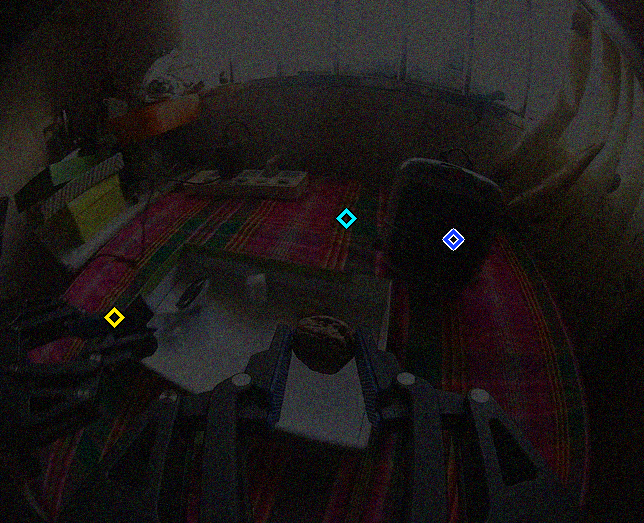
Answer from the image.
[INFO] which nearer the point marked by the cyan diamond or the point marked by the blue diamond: The point marked by the blue diamond
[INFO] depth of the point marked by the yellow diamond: 12.6 cm
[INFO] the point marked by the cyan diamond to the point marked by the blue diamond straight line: 18.5 cm
